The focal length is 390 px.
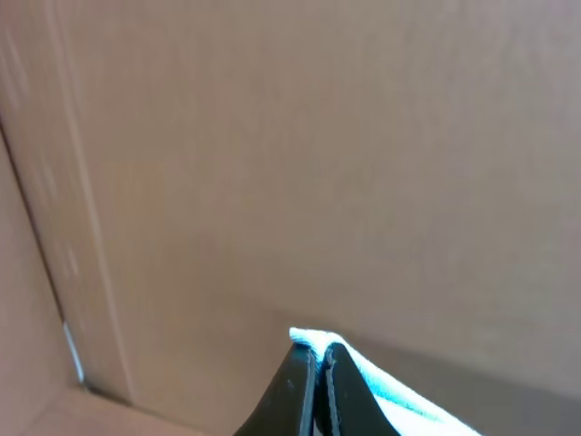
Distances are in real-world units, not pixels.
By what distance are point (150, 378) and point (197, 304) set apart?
198 millimetres

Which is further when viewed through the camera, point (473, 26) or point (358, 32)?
point (358, 32)

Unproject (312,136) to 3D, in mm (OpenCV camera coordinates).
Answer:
(18, -62, 300)

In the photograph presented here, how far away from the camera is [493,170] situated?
0.271 m

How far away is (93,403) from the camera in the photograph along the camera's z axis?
63.7cm

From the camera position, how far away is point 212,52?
0.289 meters

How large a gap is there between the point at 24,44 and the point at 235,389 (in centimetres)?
43.1

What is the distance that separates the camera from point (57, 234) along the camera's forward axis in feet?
1.498

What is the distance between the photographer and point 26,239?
1.548 ft

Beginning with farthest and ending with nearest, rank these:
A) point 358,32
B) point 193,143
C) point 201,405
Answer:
1. point 201,405
2. point 193,143
3. point 358,32

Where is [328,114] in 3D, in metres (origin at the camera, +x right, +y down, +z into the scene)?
(0.028, -0.076, 0.287)

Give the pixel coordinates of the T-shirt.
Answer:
(386, 390)

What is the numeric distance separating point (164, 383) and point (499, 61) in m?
0.552

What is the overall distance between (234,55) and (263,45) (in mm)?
24

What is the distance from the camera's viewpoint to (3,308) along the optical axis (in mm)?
472

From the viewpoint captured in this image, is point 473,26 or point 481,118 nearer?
point 473,26

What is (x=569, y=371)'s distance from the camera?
34.3cm

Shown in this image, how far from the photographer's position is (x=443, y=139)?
0.271 meters
